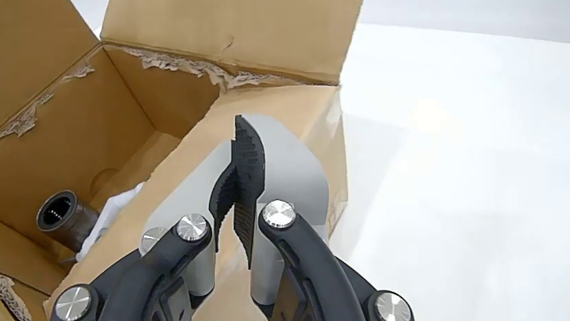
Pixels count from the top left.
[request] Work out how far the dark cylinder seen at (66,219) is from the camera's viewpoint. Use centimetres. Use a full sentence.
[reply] Seen from the camera, the dark cylinder seen at (66,219) lies at a depth of 34.4cm.
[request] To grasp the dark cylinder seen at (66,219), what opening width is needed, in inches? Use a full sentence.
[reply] For the dark cylinder seen at (66,219), the width is 2.3in.
